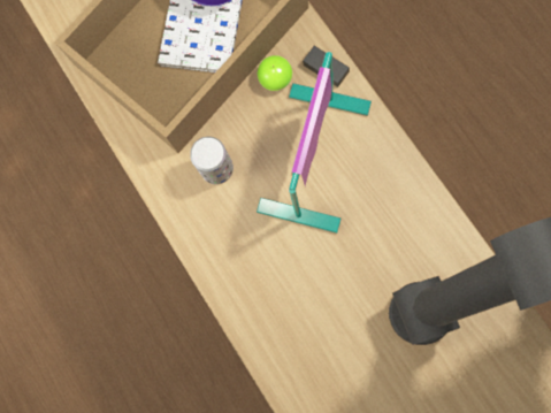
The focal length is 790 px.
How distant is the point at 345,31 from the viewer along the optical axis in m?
2.310

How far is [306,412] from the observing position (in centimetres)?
146.4

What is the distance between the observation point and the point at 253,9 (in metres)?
1.618

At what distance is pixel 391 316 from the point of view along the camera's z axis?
4.761ft

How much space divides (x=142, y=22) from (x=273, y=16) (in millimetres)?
310

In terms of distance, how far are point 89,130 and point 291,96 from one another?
94.4 centimetres

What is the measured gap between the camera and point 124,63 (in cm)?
161.6

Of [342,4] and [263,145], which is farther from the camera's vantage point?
[342,4]

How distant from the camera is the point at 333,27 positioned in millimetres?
2316

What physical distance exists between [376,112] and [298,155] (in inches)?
12.72

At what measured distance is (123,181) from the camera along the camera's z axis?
227.4cm

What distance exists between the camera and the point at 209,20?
5.251 feet

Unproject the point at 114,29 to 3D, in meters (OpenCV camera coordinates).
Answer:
(-0.336, -0.369, 1.633)

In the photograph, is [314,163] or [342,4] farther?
[342,4]

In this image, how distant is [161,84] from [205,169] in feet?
0.868

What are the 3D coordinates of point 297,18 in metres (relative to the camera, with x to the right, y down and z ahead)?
(0.044, -0.380, 1.601)
